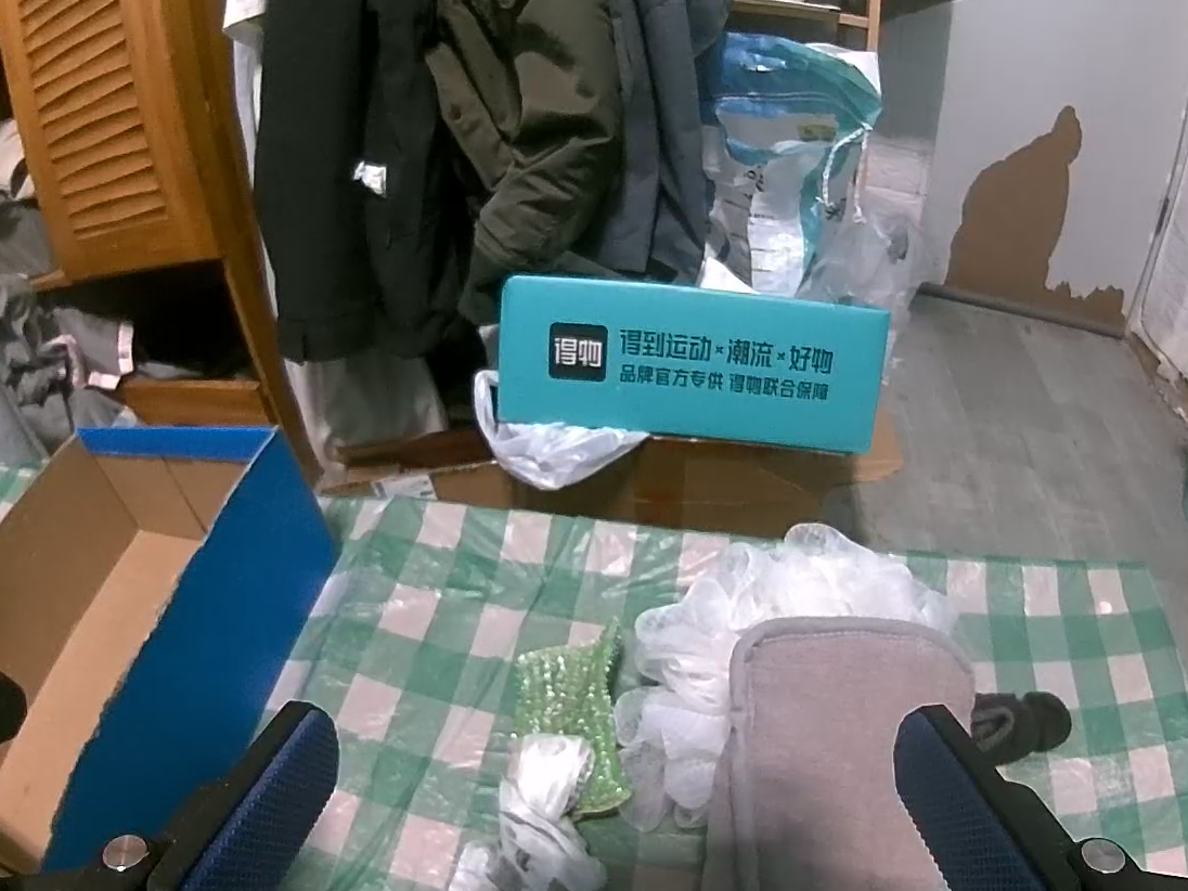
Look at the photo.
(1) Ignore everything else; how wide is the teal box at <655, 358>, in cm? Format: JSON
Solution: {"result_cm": 13.1}
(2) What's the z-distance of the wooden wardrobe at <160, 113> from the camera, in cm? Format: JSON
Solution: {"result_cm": 54.9}
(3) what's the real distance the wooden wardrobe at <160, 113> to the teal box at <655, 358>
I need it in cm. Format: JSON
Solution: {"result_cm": 68.1}
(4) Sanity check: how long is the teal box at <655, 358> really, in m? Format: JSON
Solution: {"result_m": 0.341}
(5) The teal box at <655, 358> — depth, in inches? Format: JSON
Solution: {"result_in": 22.2}
